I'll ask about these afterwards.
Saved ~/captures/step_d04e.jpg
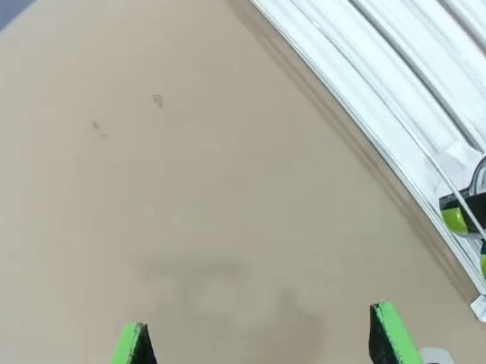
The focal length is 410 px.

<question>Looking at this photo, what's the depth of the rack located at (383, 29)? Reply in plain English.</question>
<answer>31.6 centimeters, roughly.</answer>
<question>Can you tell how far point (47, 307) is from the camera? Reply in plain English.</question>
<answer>Roughly 31.1 centimeters from the viewpoint.</answer>
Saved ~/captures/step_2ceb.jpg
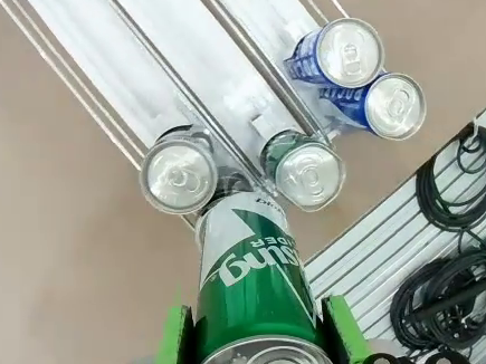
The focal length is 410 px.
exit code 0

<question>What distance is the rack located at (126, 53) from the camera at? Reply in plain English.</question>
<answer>38.8 centimeters or so.</answer>
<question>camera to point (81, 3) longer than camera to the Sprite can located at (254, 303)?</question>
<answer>yes</answer>
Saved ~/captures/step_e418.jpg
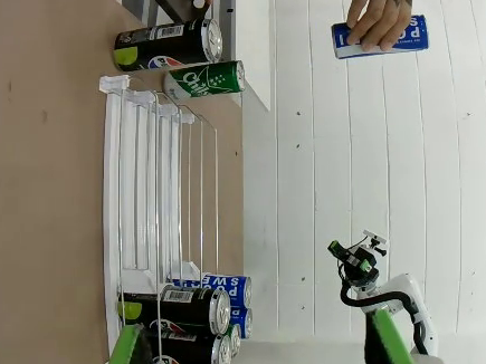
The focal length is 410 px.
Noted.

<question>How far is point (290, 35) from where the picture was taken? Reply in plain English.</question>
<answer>Estimated at 221.5 centimeters.</answer>
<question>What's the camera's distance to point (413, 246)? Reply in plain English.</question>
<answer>The camera is 198.3 centimeters from point (413, 246).</answer>
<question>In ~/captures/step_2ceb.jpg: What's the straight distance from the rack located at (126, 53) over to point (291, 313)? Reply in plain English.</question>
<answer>The distance is about 34.1 centimeters.</answer>
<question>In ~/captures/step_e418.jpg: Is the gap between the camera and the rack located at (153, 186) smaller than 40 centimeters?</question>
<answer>no</answer>
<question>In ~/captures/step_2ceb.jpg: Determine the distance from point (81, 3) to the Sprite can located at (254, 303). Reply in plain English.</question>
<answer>Roughly 37.3 centimeters.</answer>
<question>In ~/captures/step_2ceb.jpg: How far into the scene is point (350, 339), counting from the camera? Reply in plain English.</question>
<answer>The camera is 11.8 centimeters from point (350, 339).</answer>
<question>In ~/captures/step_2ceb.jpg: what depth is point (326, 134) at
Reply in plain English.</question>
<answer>I'd say 42.8 centimeters.</answer>
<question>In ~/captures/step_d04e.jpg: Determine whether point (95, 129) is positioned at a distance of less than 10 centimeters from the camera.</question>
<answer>no</answer>
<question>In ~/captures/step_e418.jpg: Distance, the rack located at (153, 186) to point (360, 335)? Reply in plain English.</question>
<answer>Just about 176.4 centimeters.</answer>
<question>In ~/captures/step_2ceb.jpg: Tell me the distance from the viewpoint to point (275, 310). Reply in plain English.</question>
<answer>12.7 centimeters or so.</answer>
